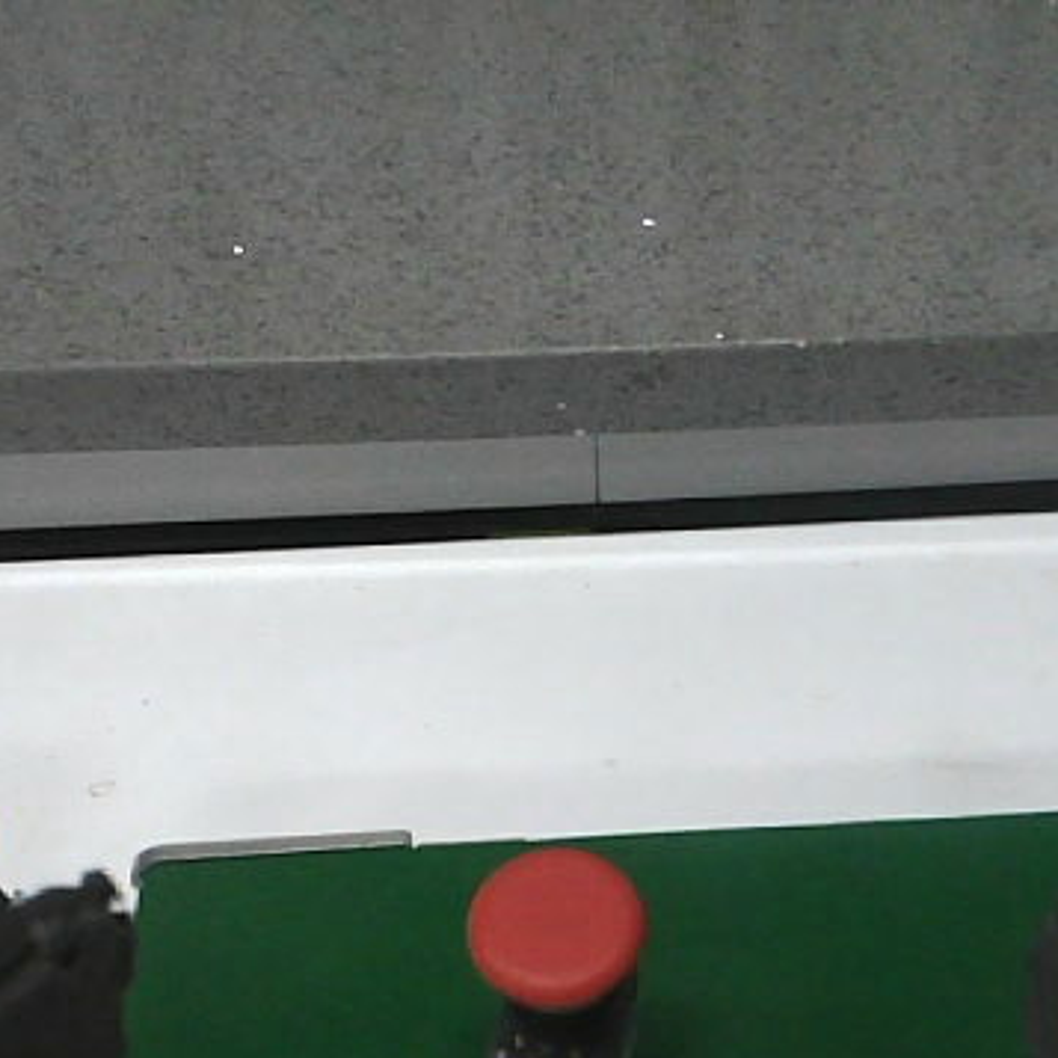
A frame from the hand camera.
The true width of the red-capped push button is 3.8cm.
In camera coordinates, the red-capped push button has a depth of 31.5cm.
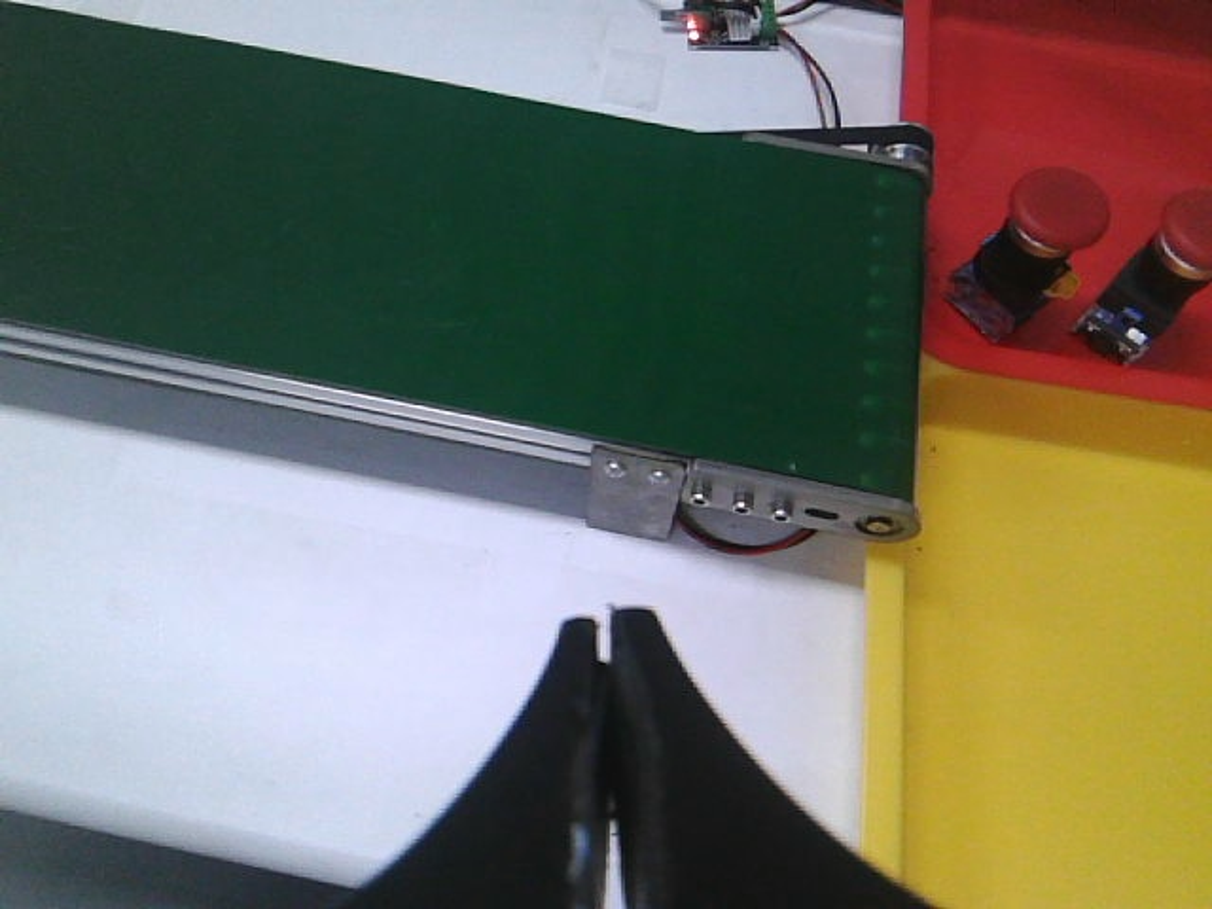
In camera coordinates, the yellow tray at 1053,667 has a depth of 36.0cm.
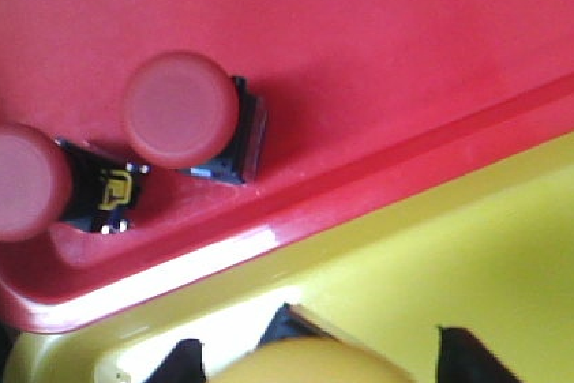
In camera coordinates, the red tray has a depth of 28.6cm.
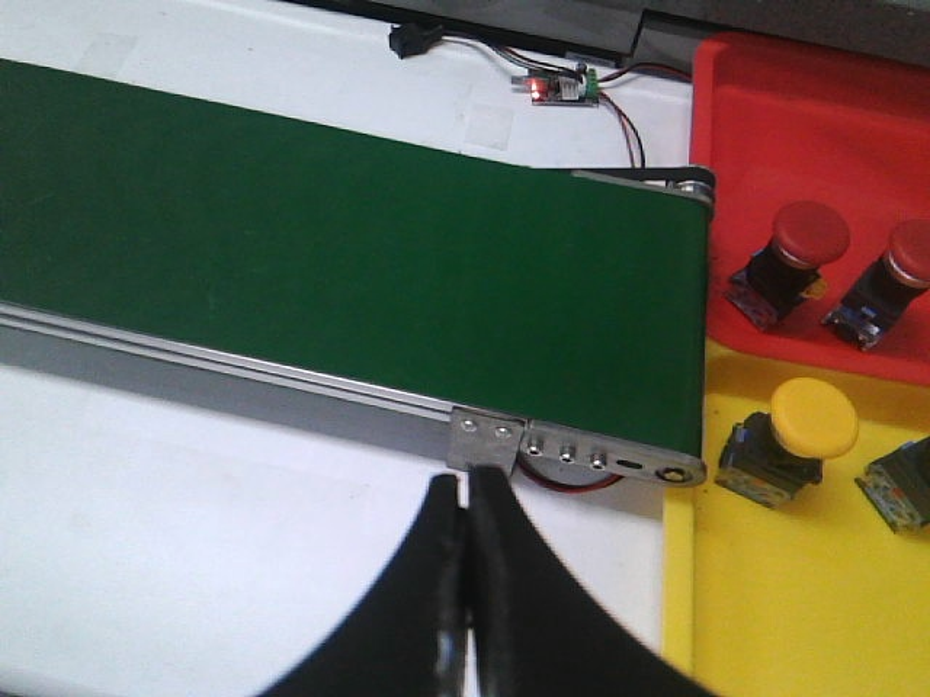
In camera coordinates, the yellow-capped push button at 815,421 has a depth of 31.5cm.
